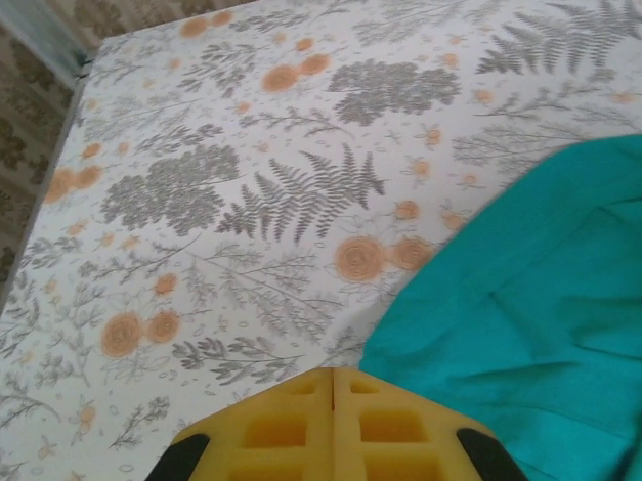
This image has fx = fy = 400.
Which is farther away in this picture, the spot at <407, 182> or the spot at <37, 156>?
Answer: the spot at <37, 156>
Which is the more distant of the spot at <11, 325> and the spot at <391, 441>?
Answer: the spot at <11, 325>
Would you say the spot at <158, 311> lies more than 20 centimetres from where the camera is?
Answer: yep
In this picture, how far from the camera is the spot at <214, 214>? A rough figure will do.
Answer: 38 centimetres
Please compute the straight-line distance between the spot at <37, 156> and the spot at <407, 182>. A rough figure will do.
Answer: 50 centimetres
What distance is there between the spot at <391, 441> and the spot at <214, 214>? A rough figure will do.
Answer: 33 centimetres
